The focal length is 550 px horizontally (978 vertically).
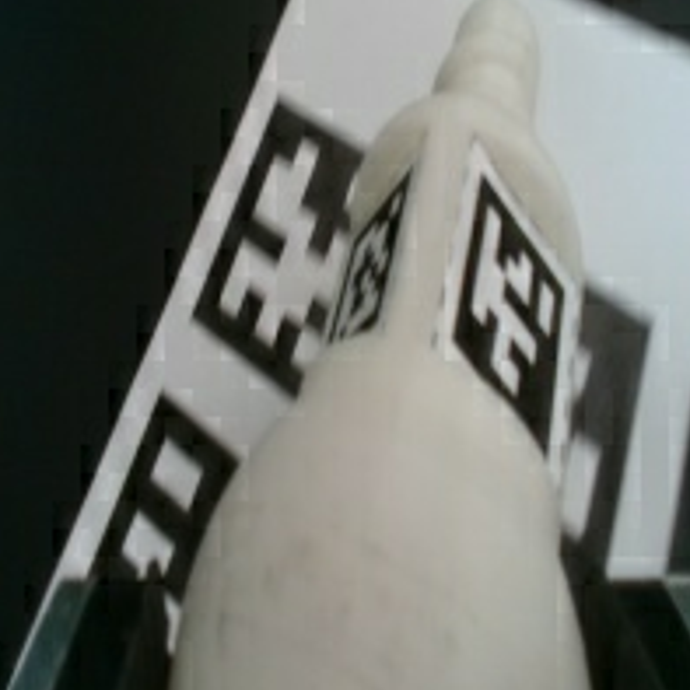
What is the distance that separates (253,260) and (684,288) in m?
0.111

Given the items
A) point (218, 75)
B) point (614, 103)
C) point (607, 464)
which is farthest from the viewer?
point (218, 75)

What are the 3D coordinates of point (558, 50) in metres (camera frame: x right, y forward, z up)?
(0.062, 0.161, 0.048)

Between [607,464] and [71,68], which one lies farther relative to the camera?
[71,68]

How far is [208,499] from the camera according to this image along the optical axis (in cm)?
13.9

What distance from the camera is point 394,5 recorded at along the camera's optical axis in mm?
174

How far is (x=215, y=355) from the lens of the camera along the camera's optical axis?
150mm

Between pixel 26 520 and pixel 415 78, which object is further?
pixel 415 78

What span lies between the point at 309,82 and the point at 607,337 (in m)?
0.094

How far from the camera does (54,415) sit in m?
0.152

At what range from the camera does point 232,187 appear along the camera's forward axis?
164 mm

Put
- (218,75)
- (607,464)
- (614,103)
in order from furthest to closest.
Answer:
(218,75), (614,103), (607,464)

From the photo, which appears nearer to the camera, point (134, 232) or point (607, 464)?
point (607, 464)

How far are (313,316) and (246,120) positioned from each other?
0.046 metres

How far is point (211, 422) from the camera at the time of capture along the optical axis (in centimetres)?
14.5

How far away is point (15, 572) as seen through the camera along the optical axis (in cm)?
14.2

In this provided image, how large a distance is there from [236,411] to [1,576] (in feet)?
0.210

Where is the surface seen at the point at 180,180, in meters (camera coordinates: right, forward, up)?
(-0.050, 0.167, 0.028)

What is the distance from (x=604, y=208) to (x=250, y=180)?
0.322 feet

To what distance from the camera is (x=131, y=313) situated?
0.157 meters

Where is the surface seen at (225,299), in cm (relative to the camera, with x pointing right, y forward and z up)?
(-3.3, 15.4, 0.7)

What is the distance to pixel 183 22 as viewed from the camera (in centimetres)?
18.5

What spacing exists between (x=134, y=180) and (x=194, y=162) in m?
0.019
